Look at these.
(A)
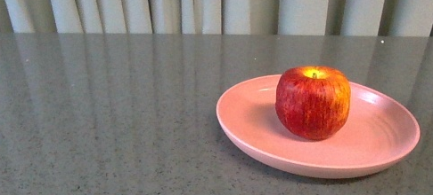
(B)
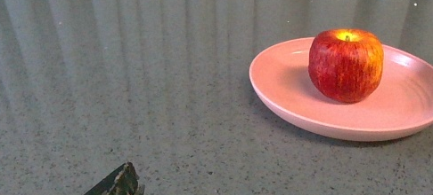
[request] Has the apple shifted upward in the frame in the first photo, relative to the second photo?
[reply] No
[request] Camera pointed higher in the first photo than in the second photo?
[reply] Yes
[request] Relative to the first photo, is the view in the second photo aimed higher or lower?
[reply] Lower
